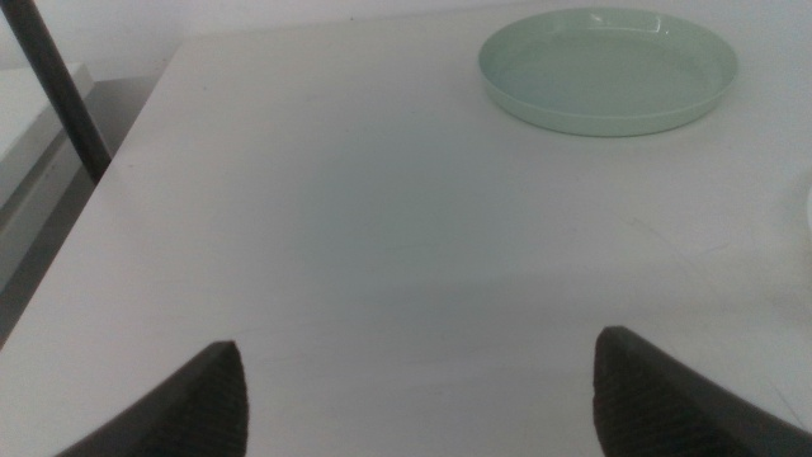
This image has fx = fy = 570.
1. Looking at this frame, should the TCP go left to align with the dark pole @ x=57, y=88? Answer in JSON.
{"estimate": true}
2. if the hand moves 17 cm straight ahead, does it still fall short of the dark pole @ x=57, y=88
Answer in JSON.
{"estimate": true}
